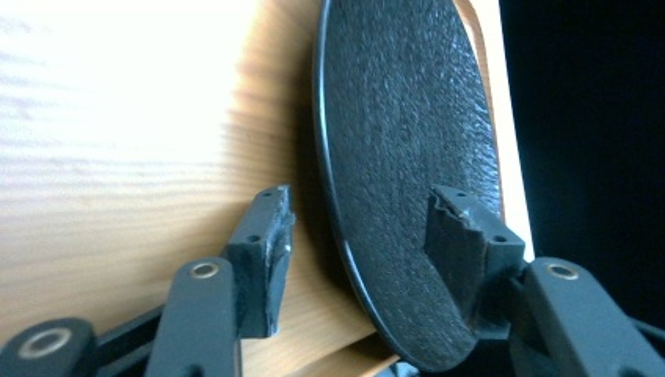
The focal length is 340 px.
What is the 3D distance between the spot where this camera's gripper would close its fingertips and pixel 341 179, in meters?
0.012

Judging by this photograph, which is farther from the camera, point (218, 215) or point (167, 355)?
point (218, 215)

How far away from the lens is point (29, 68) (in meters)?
0.066

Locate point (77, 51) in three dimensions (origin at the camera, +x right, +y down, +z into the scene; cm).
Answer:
(-5.5, -3.0, 7.3)

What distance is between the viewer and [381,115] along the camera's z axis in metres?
0.154

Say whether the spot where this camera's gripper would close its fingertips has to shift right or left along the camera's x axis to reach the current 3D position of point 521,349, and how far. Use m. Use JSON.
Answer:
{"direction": "right", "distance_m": 0.026}

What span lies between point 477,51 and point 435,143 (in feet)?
0.629

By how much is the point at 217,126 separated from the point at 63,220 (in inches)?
1.79

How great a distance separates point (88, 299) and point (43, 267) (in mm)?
10

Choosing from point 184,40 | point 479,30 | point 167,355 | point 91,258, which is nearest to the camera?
point 167,355

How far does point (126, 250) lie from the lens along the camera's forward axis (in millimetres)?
76

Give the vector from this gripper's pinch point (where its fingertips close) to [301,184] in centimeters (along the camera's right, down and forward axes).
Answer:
(-2.1, -0.8, 1.3)

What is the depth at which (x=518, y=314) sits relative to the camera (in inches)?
2.57

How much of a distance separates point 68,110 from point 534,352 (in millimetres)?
103

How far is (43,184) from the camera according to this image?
2.58 inches

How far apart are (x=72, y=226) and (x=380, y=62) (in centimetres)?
13.2

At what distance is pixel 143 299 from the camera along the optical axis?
78 millimetres

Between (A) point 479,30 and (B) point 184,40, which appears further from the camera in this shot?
(A) point 479,30

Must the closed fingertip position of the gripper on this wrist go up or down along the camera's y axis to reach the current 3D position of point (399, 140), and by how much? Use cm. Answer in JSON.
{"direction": "up", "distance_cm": 3.0}

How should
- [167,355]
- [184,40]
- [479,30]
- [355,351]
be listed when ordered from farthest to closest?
1. [479,30]
2. [355,351]
3. [184,40]
4. [167,355]

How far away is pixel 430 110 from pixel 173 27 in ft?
0.500

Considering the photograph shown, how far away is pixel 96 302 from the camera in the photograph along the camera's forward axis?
0.230 feet

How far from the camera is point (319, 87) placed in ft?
0.297

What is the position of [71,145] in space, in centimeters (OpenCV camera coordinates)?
(-5.4, -0.9, 7.0)

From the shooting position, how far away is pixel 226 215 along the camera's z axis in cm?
9.9

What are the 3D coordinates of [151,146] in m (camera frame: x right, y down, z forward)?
(-0.044, -0.010, 0.083)

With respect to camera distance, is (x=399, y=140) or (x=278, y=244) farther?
(x=399, y=140)
